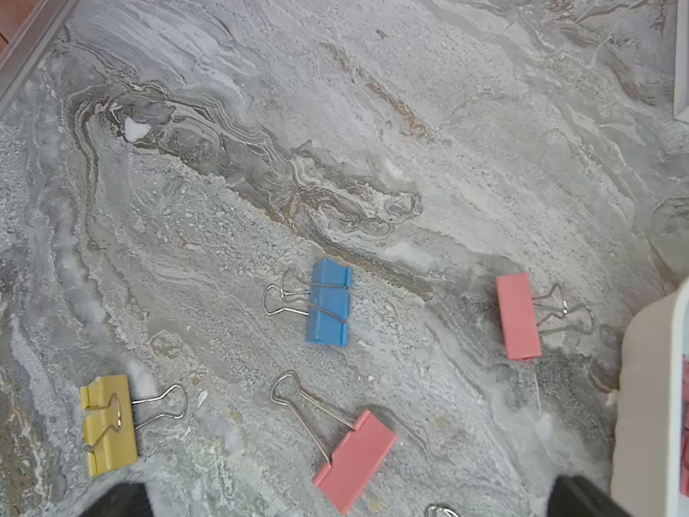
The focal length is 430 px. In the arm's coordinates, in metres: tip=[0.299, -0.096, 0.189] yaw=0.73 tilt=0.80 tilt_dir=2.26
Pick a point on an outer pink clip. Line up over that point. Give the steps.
Outer pink clip: pixel (349, 469)
Where the gripper would land: (338, 441)
Offset right in the image ≈ 0.006 m
Offset up in the image ≈ -0.014 m
Image right, in the arm's axes = (cos(yaw), sin(yaw)) = (cos(0.73), sin(0.73)) = (0.745, 0.667)
Image up, in the arm's axes = (-sin(yaw), cos(yaw)) = (-0.667, 0.745)
Move = offset right · image right + offset up · image up = 0.006 · (0.745, 0.667) + (-0.014) · (-0.667, 0.745) = (0.014, -0.006) m
New position = tip + move = (0.299, -0.096) + (0.014, -0.006) = (0.313, -0.102) m
Length of the move = √(0.014² + (-0.006)²) = 0.015 m
Lined up already (within 0.02 m)? 0.015 < 0.02, so yes
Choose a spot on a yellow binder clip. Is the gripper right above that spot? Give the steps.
Yellow binder clip: pixel (109, 432)
Where the gripper would land: (338, 441)
Offset right in the image ≈ -0.132 m
Offset up in the image ≈ 0.007 m
Image right, in the arm's axes = (cos(yaw), sin(yaw)) = (cos(0.73), sin(0.73)) = (0.745, 0.667)
Image up, in the arm's axes = (-sin(yaw), cos(yaw)) = (-0.667, 0.745)
Move = offset right · image right + offset up · image up = -0.132 · (0.745, 0.667) + 0.007 · (-0.667, 0.745) = (-0.103, -0.083) m
New position = tip + move = (0.299, -0.096) + (-0.103, -0.083) = (0.196, -0.179) m
Length of the move = √((-0.103)² + (-0.083)²) = 0.132 m
Lined up (within 0.02 m)? 0.132 ≥ 0.02, so no
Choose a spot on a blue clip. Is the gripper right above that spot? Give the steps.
Blue clip: pixel (332, 277)
Where the gripper would land: (338, 441)
Offset right in the image ≈ -0.005 m
Offset up in the image ≈ 0.094 m
Image right, in the arm's axes = (cos(yaw), sin(yaw)) = (cos(0.73), sin(0.73)) = (0.745, 0.667)
Image up, in the arm's axes = (-sin(yaw), cos(yaw)) = (-0.667, 0.745)
Move = offset right · image right + offset up · image up = -0.005 · (0.745, 0.667) + 0.094 · (-0.667, 0.745) = (-0.066, 0.067) m
New position = tip + move = (0.299, -0.096) + (-0.066, 0.067) = (0.233, -0.029) m
Length of the move = √((-0.066)² + 0.067²) = 0.094 m
Lined up (within 0.02 m)? 0.094 ≥ 0.02, so no
